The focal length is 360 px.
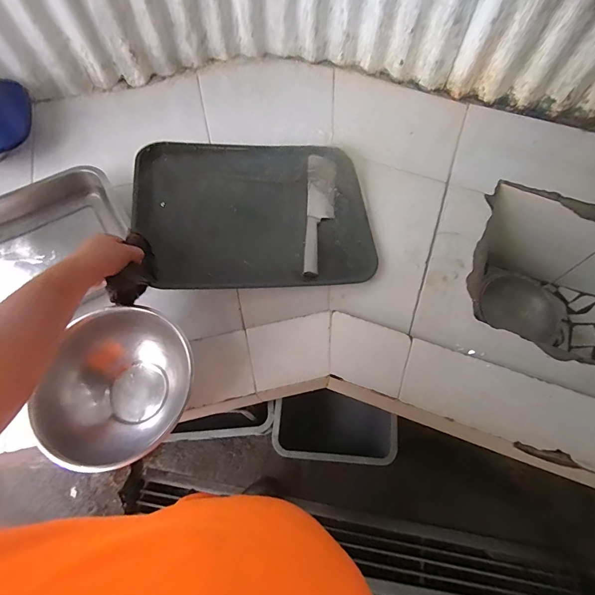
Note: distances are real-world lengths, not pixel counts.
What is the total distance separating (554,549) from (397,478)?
2.162 ft

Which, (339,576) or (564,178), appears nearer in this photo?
(339,576)

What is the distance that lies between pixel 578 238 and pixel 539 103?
1.114 feet

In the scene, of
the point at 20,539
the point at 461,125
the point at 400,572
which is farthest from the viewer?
the point at 400,572

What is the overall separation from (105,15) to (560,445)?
1.208 meters

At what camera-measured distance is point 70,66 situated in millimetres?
856

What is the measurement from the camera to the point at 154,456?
1328mm

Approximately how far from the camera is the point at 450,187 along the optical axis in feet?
2.701

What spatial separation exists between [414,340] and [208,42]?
2.939 feet

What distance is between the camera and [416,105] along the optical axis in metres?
0.925

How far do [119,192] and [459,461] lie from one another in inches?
55.12

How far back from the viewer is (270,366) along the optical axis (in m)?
0.623

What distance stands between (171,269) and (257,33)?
716 millimetres

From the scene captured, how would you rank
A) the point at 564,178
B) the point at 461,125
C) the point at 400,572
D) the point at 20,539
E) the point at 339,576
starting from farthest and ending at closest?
1. the point at 400,572
2. the point at 461,125
3. the point at 564,178
4. the point at 339,576
5. the point at 20,539

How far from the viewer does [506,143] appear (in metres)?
0.862

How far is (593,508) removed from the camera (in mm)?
1270

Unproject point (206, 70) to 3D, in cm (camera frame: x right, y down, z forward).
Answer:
(-24.2, -60.5, 96.1)

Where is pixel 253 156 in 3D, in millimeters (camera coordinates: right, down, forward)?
(-94, -306, 781)

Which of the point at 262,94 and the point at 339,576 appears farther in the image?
the point at 262,94

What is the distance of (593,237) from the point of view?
0.866 m

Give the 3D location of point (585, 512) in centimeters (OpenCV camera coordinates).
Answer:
(103.3, 77.0, 129.3)

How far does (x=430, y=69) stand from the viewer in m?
0.893

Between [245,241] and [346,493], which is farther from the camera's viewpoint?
[346,493]
